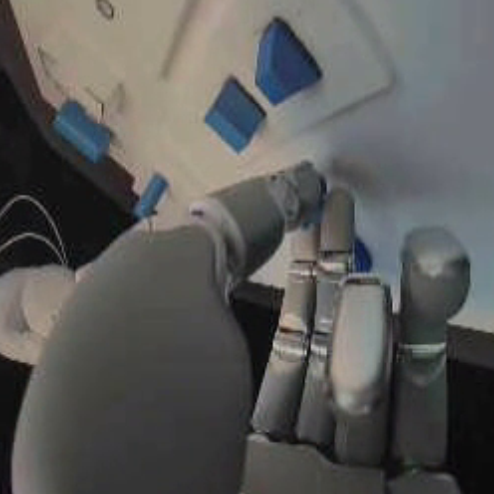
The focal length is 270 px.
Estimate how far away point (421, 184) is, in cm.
10.0
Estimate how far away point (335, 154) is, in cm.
11.9
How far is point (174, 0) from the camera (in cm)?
8.6
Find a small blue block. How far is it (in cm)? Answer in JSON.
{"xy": [285, 68], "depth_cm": 7.8}
